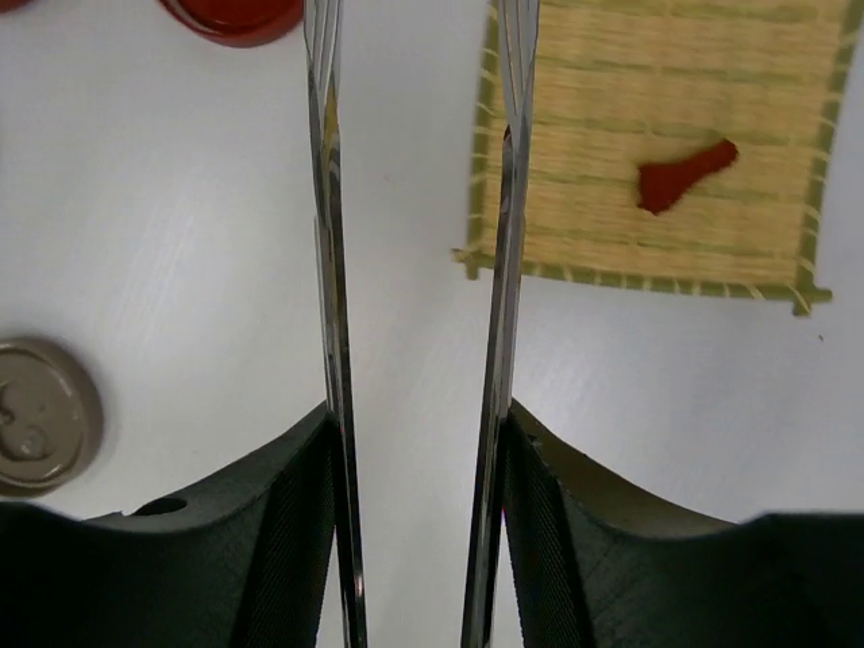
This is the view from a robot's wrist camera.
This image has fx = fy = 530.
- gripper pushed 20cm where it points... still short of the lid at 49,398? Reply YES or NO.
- NO
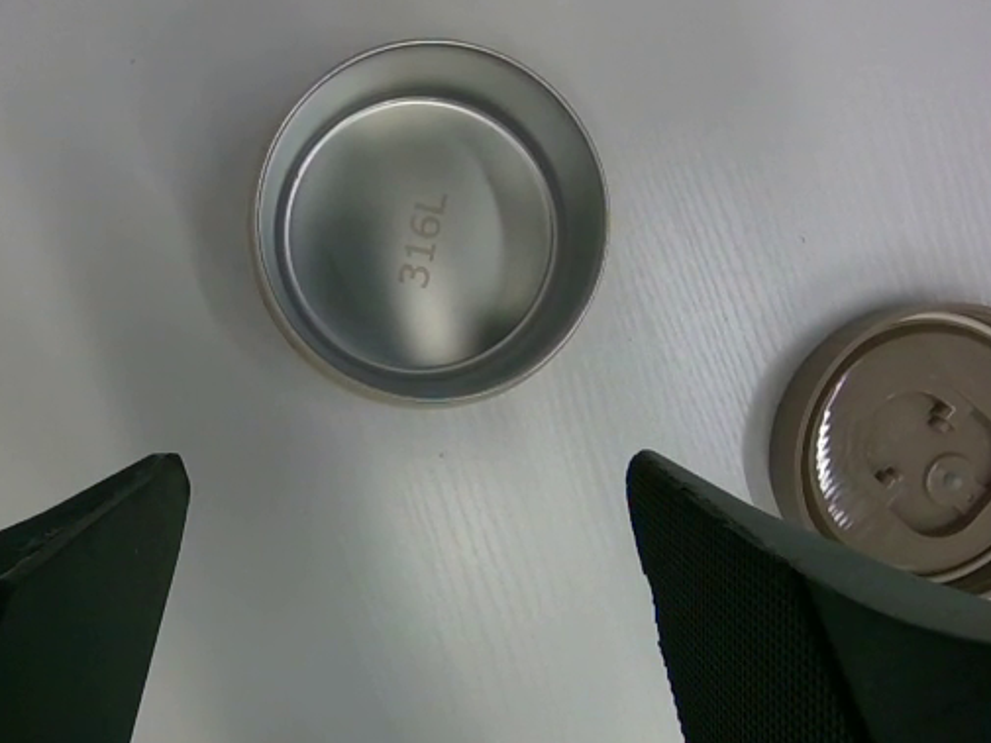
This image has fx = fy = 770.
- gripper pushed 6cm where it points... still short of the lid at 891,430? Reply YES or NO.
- YES
